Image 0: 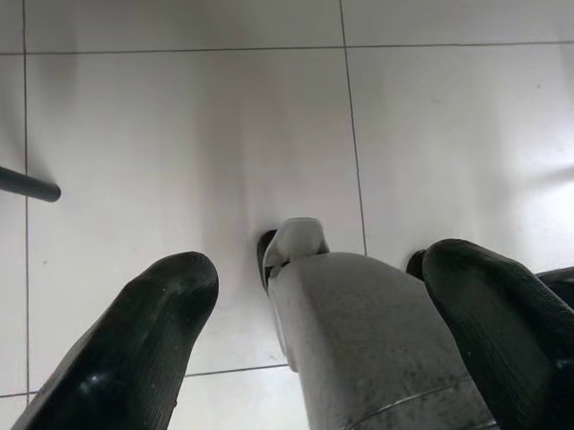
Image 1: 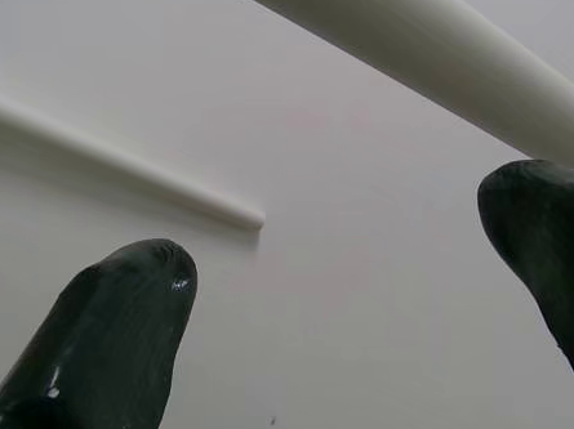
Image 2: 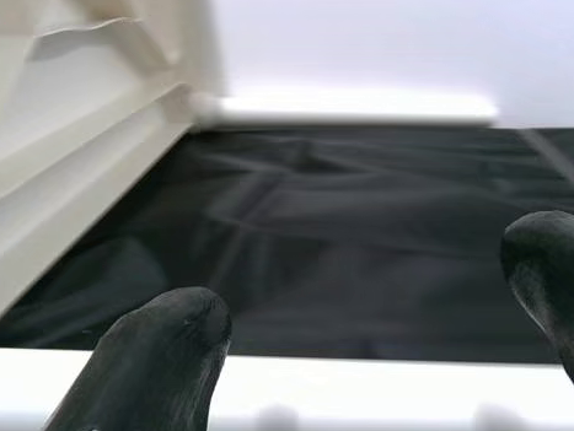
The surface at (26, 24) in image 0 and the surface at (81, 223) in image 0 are 351 mm apart.
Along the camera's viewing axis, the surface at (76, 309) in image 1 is 69 mm out.
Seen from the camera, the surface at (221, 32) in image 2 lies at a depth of 614 mm.
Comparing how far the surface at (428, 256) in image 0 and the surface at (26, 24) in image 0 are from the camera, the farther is the surface at (26, 24) in image 0.
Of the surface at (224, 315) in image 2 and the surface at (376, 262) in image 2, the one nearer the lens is the surface at (224, 315) in image 2.
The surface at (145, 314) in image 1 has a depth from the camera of 77 mm.
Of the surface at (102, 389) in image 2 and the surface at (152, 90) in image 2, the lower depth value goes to the surface at (102, 389) in image 2.
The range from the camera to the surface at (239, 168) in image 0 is 624 mm.
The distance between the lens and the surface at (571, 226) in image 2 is 84 mm.
